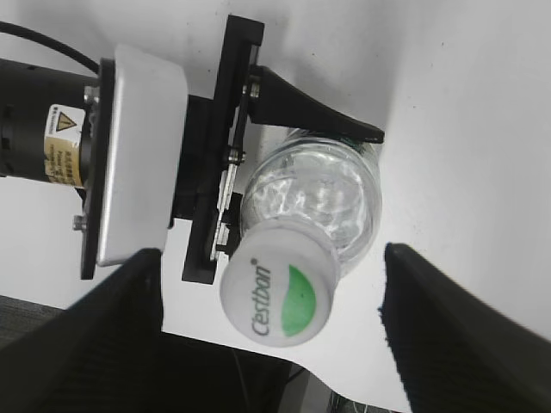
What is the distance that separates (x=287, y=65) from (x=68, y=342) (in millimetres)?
220

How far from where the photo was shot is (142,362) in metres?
0.10

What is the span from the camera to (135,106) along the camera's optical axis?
128 mm

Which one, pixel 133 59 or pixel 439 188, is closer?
pixel 133 59

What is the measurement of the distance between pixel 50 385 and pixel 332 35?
0.23 m

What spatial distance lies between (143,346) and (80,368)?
3.3cm

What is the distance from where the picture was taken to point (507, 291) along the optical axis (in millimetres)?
280

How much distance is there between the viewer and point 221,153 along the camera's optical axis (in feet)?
0.65

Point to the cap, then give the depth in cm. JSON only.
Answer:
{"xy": [277, 291], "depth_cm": 11.2}

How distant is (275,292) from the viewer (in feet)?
0.37

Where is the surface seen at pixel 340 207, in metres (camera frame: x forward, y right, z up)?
(0.163, 0.024, -0.007)

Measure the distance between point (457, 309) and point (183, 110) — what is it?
0.10m

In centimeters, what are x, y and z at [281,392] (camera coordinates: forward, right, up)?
(61.7, 0.5, -29.3)

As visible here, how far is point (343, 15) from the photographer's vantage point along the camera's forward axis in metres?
0.25

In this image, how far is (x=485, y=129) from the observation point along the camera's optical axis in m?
0.25

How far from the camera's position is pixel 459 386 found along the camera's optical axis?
77 mm

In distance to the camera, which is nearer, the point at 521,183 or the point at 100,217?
the point at 100,217

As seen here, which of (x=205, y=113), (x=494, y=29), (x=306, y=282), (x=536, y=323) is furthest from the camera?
(x=536, y=323)
